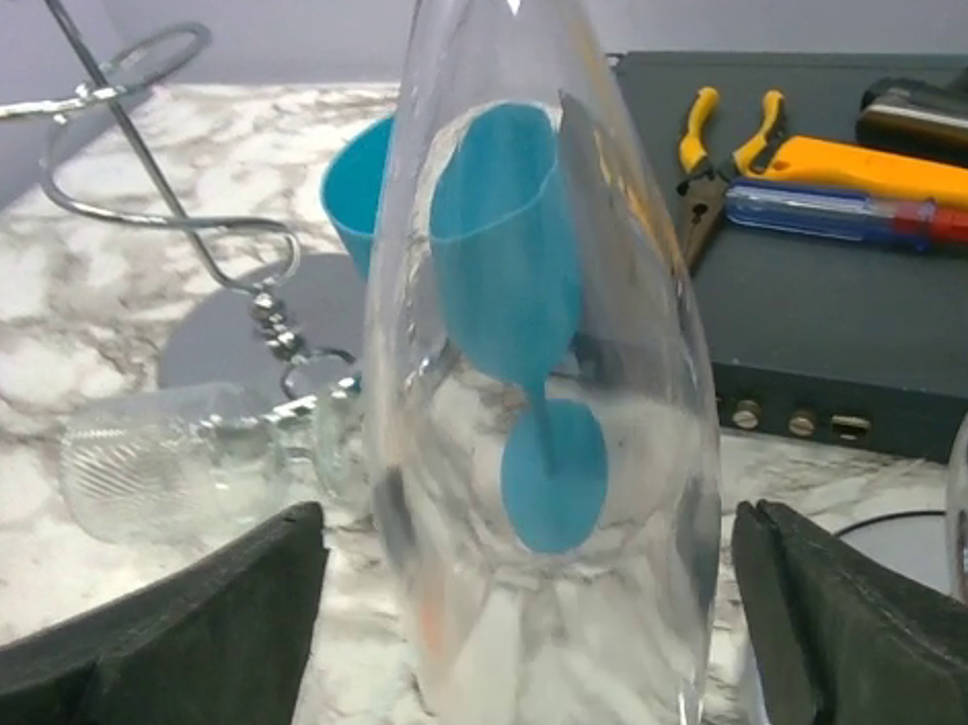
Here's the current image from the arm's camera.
When the blue cup at (354, 177) is moved to the screwdriver at (816, 210), does it go right or left in the photo?
1: right
2: left

1

Measured against the dark tray at (876, 341), does the blue cup at (354, 177) sit left or right in the frame?
1: right
2: left

2

Toward the dark tray at (876, 341), does the screwdriver at (816, 210) need to move up or down in the image?
1: down
2: up

1

The blue cup at (354, 177) is the goal: which vertical direction on screen gets the dark tray at (876, 341) there?
1: up
2: down

1

